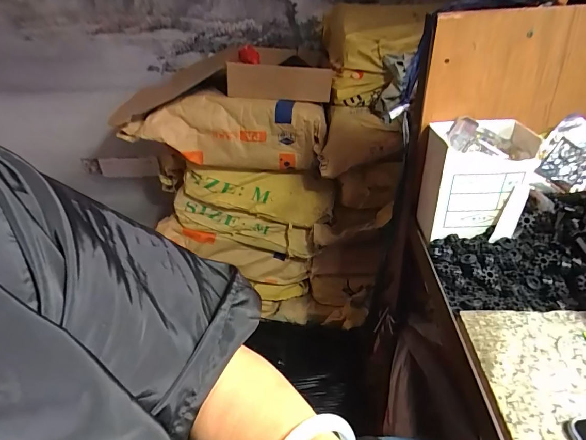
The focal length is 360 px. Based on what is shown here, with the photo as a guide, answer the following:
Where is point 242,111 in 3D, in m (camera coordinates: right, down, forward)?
(-0.131, -0.282, 0.949)

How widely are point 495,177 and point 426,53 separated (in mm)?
179

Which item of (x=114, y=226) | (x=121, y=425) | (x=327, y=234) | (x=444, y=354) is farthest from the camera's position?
(x=327, y=234)

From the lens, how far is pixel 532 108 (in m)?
0.51

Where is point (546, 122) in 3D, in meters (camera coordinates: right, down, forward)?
(0.369, -0.142, 0.518)

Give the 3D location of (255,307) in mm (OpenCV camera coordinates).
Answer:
(-29, 69, 290)

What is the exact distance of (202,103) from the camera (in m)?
0.98

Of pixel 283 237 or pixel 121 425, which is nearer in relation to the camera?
pixel 121 425

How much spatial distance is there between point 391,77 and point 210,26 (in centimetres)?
81.1

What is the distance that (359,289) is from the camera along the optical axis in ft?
4.15

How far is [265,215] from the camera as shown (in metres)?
1.12

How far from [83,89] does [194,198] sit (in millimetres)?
895

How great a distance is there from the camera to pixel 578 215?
45.0cm

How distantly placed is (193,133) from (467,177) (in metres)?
0.76

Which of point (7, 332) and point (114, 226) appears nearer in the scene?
point (7, 332)

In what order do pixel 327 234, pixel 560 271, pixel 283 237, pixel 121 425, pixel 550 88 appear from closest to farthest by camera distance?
pixel 121 425 → pixel 560 271 → pixel 550 88 → pixel 327 234 → pixel 283 237

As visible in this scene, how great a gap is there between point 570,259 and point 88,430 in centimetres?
49.8

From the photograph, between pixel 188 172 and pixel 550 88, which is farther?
pixel 188 172

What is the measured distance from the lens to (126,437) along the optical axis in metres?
0.19

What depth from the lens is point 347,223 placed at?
1098mm

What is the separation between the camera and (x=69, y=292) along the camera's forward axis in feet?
0.59

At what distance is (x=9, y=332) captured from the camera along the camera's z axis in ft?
0.48

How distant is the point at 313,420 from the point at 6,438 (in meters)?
0.14
